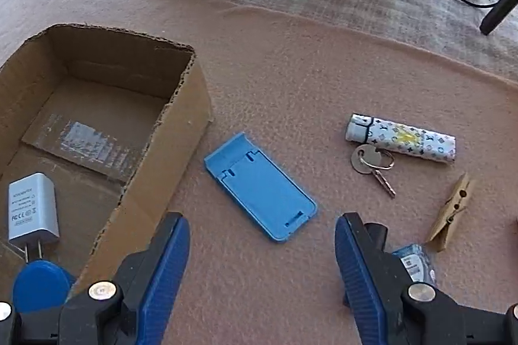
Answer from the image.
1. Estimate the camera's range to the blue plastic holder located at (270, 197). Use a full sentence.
The estimated depth of the blue plastic holder located at (270, 197) from the camera is 9.1 inches.
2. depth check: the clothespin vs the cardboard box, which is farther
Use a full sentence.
Of the clothespin and the cardboard box, the more remote from the camera is the cardboard box.
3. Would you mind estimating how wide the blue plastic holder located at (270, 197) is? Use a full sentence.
Side to side, the width of the blue plastic holder located at (270, 197) is about 1.4 inches.
